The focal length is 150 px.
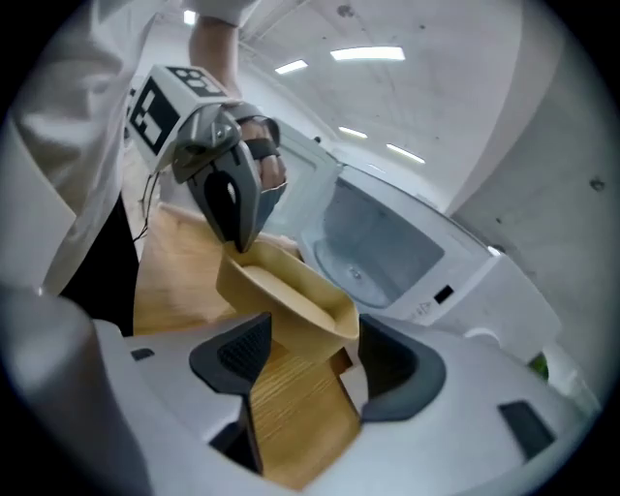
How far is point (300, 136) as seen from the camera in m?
0.248

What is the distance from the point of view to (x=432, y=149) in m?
2.956

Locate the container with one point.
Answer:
(292, 292)

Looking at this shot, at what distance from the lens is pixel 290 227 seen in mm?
374

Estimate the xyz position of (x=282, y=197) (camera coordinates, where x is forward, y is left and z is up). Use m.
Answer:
(0.319, 0.073, 0.106)

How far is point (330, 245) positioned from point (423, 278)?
0.299 m

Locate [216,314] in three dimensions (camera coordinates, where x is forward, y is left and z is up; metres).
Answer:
(0.161, 0.130, -0.094)

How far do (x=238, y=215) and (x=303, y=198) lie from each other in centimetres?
21.9

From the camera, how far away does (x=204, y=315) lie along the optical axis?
0.151 meters

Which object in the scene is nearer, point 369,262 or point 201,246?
point 201,246

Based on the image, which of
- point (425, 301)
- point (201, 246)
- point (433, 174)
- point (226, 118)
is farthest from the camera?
point (433, 174)

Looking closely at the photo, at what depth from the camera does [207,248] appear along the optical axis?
0.237 m

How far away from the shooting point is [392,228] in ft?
1.410

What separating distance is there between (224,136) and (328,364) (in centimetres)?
30.2

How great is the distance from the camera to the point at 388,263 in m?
0.431

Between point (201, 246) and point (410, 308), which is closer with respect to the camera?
point (410, 308)

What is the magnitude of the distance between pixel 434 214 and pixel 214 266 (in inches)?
13.09

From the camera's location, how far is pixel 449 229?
13.2cm
